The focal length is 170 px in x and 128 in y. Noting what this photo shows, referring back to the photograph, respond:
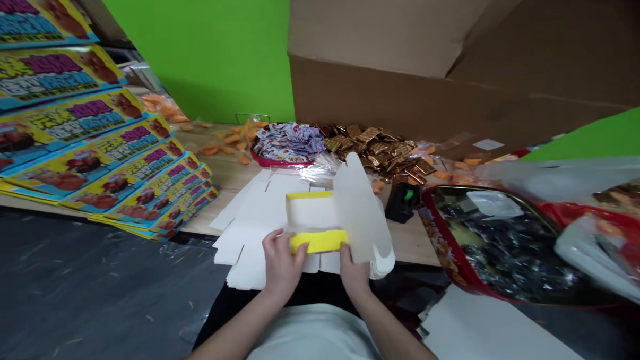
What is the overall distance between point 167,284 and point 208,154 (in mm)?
965

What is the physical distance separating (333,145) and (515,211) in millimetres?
591

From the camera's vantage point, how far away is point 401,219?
19.39 inches

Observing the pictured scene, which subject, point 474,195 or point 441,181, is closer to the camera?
point 474,195

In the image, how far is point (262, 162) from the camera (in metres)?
0.606

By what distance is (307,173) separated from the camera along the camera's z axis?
21.72 inches

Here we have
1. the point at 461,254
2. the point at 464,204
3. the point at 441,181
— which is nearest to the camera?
the point at 461,254

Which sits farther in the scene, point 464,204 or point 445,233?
point 464,204

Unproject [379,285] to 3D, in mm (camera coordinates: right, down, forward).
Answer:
(344, 808, 983)

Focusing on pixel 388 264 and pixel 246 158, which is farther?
pixel 246 158

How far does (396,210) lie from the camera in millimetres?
482

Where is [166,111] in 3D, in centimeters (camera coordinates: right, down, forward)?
(-70.0, -41.2, 73.3)

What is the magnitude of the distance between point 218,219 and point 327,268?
324mm

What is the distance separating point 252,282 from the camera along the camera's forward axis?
0.346m

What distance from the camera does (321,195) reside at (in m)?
0.502

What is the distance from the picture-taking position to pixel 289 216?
0.448 meters

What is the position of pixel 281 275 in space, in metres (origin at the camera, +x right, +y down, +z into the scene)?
(-0.069, 0.225, 0.296)

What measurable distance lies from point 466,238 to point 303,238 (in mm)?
471

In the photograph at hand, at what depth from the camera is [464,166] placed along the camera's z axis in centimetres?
68.8

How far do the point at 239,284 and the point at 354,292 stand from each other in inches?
9.31

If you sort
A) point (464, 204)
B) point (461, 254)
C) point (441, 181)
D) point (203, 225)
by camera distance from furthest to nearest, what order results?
point (441, 181)
point (464, 204)
point (203, 225)
point (461, 254)

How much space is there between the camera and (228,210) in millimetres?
461

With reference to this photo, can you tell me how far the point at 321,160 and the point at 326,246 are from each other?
13.42 inches
